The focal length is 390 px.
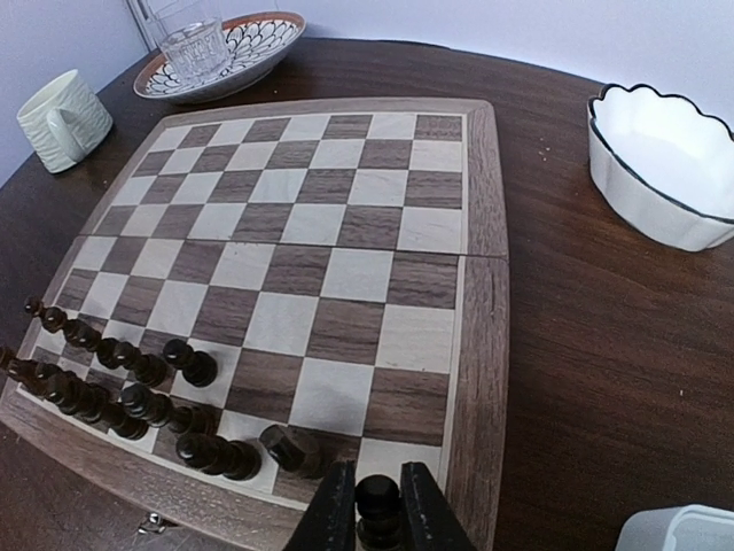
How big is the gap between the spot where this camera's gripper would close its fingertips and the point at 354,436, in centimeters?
5.0

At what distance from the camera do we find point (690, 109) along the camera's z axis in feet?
0.69

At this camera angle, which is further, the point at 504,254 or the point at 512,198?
the point at 512,198

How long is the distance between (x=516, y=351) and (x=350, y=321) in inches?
3.21

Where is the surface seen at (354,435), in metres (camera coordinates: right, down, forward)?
(-0.007, 0.063, 0.141)

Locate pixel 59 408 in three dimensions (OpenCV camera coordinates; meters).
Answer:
(-0.118, 0.051, 0.107)

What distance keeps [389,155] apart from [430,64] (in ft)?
0.60

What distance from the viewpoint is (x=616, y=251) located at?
0.20 m

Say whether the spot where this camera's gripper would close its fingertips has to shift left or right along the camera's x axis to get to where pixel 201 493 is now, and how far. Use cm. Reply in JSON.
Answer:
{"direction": "left", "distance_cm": 7.2}

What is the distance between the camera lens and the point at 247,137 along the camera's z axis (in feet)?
0.86

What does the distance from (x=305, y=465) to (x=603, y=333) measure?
0.512 feet

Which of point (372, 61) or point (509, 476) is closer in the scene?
point (509, 476)

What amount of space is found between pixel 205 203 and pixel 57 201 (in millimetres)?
242

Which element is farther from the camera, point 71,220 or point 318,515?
point 71,220

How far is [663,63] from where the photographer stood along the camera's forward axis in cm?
27.7

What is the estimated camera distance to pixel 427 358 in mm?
155

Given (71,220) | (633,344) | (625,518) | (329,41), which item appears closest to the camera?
(625,518)

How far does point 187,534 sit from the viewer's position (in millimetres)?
141

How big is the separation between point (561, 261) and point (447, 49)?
28.2 centimetres

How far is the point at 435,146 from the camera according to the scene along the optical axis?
0.23 m

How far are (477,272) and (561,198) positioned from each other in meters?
0.10

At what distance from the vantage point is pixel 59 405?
0.347 ft

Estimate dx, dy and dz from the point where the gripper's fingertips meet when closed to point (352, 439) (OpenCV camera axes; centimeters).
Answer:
(-0.9, 0.9, 4.8)

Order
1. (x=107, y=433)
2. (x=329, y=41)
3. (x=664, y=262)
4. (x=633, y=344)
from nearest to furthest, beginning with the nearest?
(x=107, y=433), (x=633, y=344), (x=664, y=262), (x=329, y=41)

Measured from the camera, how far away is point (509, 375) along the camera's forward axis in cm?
17.1

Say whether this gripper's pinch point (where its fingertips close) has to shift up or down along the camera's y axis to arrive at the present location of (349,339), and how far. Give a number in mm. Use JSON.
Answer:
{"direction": "up", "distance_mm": 26}

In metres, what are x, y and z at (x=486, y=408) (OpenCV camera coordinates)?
(0.044, 0.052, 0.140)
